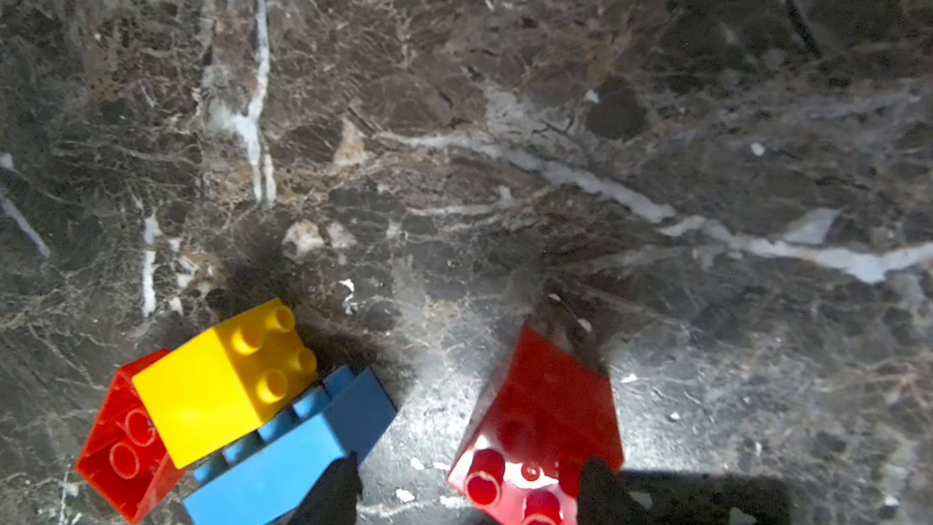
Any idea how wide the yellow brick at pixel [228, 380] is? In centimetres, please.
3.1cm
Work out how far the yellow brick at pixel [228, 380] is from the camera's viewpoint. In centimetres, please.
13.2cm
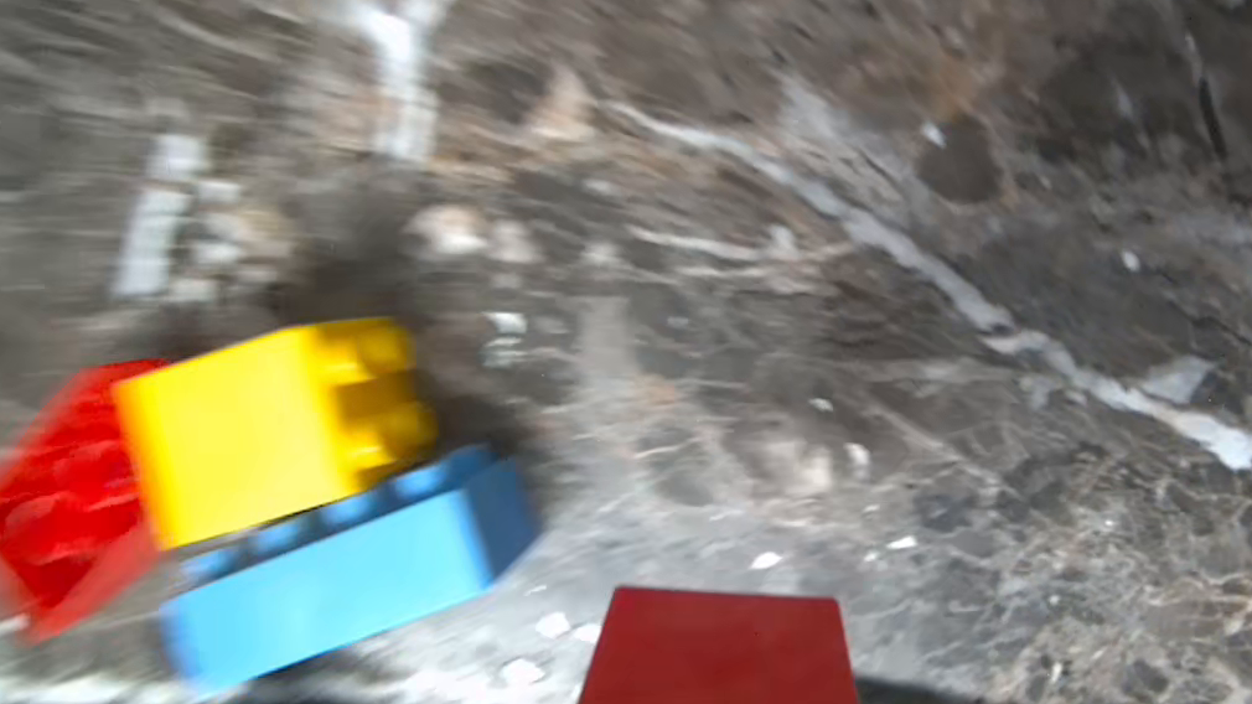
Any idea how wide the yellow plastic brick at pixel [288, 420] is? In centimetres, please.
3.2cm
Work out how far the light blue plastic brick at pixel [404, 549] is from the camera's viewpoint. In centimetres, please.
15.8cm
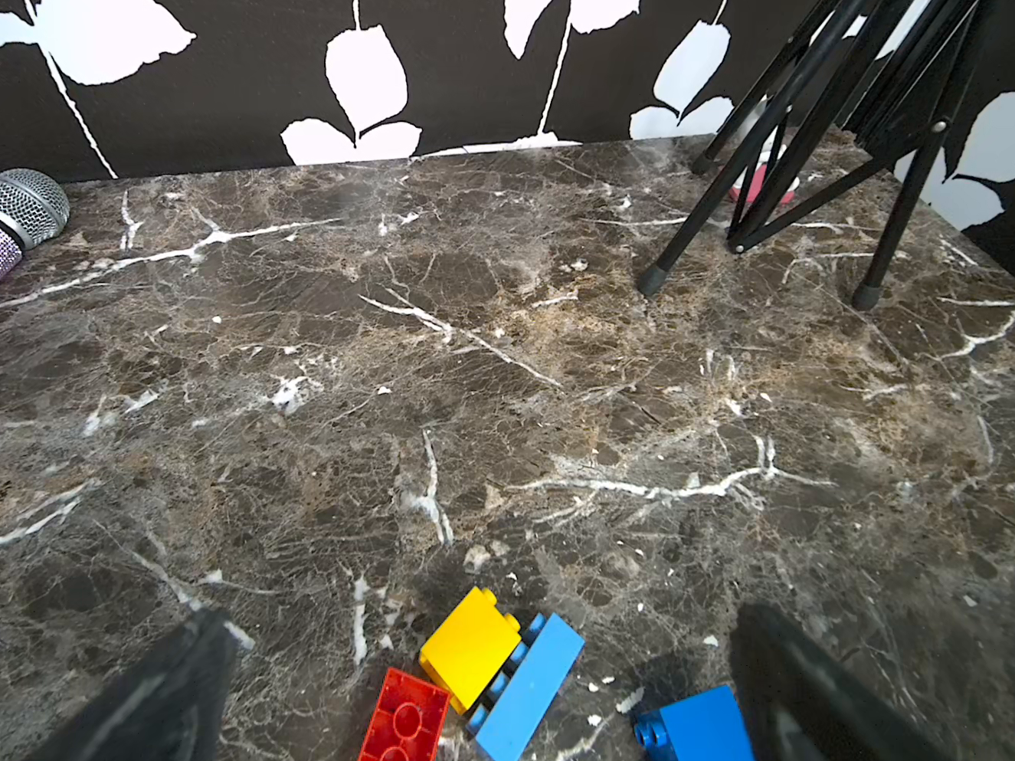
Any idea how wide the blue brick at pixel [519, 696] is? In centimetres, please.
2.7cm
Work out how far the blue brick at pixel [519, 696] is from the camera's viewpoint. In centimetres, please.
23.6cm
